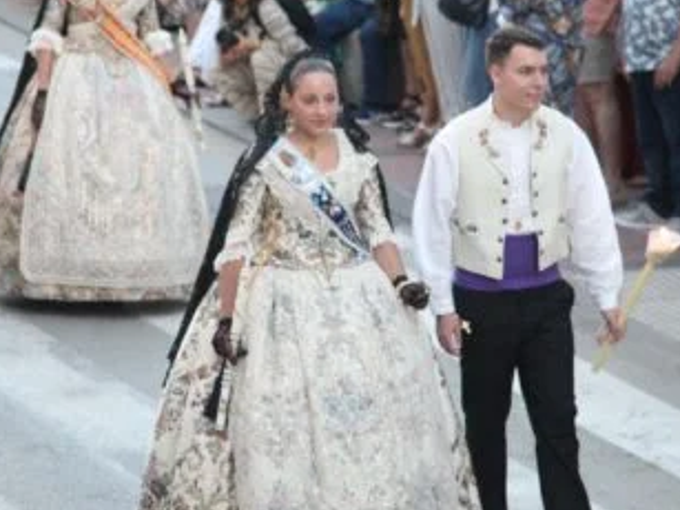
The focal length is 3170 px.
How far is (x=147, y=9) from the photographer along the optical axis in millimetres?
14021

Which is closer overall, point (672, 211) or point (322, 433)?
point (322, 433)

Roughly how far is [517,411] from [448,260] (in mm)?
2627

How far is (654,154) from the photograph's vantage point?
15697 millimetres

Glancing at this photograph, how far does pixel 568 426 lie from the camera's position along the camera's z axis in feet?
33.7

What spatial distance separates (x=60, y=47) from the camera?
45.9 feet

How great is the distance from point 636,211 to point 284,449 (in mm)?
6275

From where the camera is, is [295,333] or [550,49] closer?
[295,333]

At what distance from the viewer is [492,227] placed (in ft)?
33.5

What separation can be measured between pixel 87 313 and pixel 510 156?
14.0 feet

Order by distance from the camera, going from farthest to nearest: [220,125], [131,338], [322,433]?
[220,125] > [131,338] > [322,433]

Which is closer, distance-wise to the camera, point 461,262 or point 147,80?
point 461,262

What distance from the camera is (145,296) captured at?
14.1 metres

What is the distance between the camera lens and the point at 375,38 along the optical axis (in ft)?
59.6

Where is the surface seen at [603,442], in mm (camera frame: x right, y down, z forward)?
(1016, 721, 12272)

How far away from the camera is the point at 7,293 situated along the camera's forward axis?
1436cm

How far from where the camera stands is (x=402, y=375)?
32.7 ft

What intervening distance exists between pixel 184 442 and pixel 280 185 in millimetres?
862

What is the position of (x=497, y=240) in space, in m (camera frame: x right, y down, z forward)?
(0.50, -0.05, 10.20)

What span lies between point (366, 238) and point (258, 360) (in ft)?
1.85

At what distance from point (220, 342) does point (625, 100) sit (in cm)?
696

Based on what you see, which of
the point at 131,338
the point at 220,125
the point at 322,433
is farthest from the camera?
the point at 220,125

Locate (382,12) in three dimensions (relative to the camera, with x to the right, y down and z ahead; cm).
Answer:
(24, -137, 1785)
